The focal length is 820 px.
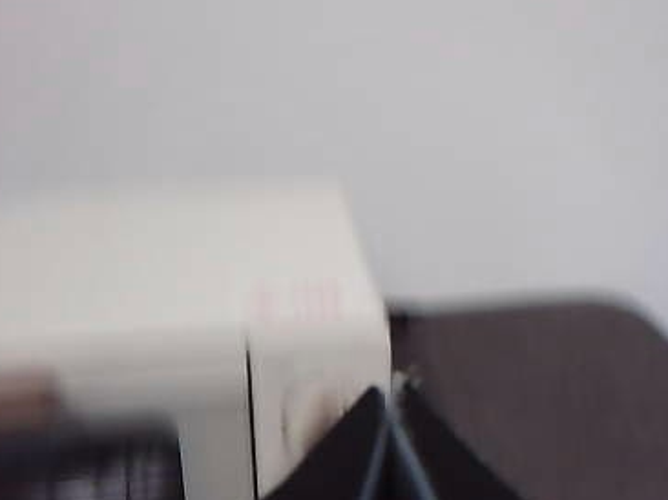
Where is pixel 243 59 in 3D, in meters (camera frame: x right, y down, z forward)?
(-0.077, -0.165, 0.716)

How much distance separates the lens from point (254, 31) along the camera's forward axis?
27.84 inches

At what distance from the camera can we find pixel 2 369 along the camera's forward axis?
0.35 m

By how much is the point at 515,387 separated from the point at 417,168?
0.23 metres

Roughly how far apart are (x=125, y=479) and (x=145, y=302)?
0.274 feet

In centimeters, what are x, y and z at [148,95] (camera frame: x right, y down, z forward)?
(-15.8, -13.2, 71.9)

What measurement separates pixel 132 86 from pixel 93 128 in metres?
0.05

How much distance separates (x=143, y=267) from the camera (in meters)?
0.42

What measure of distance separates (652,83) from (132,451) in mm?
605

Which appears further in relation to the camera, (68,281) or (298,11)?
(298,11)

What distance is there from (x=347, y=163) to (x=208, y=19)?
177mm

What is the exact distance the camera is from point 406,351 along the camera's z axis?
739 millimetres

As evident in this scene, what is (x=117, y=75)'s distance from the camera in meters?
0.71

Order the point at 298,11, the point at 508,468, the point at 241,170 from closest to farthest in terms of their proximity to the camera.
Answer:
the point at 508,468 → the point at 298,11 → the point at 241,170

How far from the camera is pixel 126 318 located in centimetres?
36.6

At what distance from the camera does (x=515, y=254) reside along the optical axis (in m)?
0.84

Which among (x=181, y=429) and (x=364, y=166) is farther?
(x=364, y=166)

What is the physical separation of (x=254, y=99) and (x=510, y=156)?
250 millimetres

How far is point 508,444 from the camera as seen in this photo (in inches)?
24.01

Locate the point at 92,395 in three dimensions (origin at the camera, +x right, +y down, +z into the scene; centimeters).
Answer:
(-10.4, 6.3, 36.7)

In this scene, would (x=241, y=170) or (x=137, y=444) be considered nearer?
(x=137, y=444)

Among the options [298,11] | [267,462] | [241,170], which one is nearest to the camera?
[267,462]

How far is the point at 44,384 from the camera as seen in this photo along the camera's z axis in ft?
1.14
